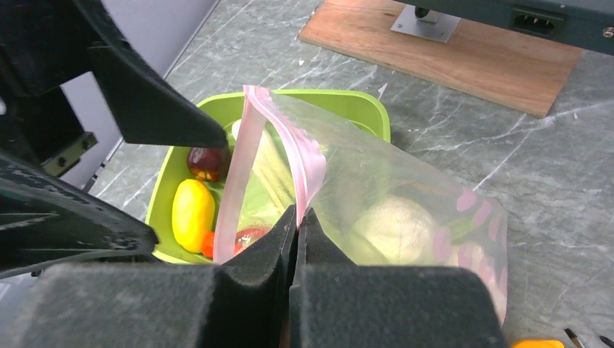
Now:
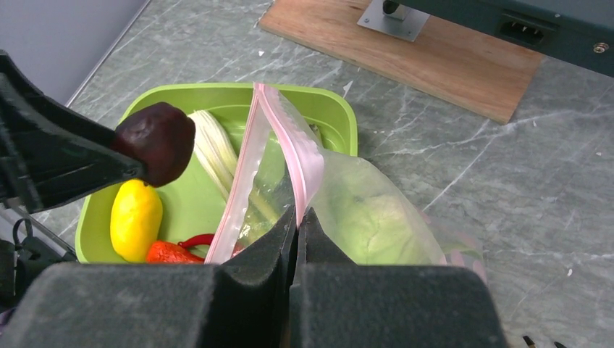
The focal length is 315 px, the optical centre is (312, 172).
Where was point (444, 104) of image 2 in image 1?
[478, 100]
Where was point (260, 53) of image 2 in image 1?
[300, 62]
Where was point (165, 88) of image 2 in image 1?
[215, 97]
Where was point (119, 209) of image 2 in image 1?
[178, 205]
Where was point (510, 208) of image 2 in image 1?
[549, 201]
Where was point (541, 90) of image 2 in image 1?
[582, 82]
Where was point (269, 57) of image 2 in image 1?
[309, 66]
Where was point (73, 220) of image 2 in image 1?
[141, 216]
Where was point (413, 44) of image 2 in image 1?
[446, 45]
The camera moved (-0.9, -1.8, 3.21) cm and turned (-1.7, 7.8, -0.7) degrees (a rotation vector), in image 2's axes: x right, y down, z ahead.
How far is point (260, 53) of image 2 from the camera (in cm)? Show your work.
Same point in image 1: (300, 62)
Lens distortion: small
Corrected for the turn = (300, 62) rotated by (1.7, -7.8, 0.7) degrees = (258, 49)
Parallax in y = 49 − 53 = -4 px, too small to triangulate
Estimated depth ≈ 55.5 cm
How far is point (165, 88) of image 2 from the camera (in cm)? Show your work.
Same point in image 1: (215, 97)
Lens distortion: small
Corrected for the turn = (215, 97) rotated by (1.7, -7.8, 0.7) degrees = (166, 81)
Parallax in y = 81 − 88 = -7 px, too small to triangulate
Estimated depth ≈ 46.7 cm
